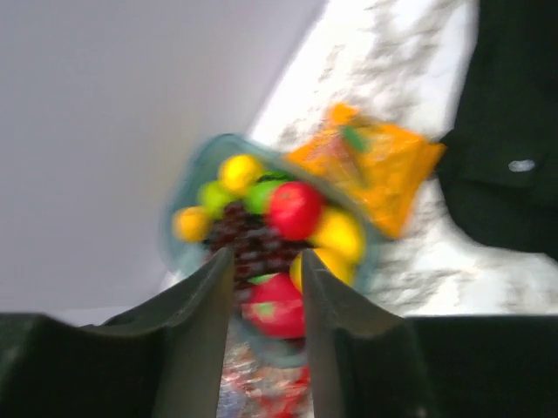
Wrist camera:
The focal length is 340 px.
Prompt: If the centre marker had to be moved to sit on the black cloth @ column 497, row 170, should the marker go left or right?
Response: Right.

Prompt: Would turning the camera left swing it away from or toward the black cloth @ column 497, row 170?
Response: Away from.

Prompt: If the camera were level and pointing due south, would the orange packet @ column 378, row 161 be toward the east or west?
Response: West.

Prompt: To approach the orange packet @ column 378, row 161 from its side facing toward the gripper, should you come in from the left or right, in the camera's view?
Response: Left.

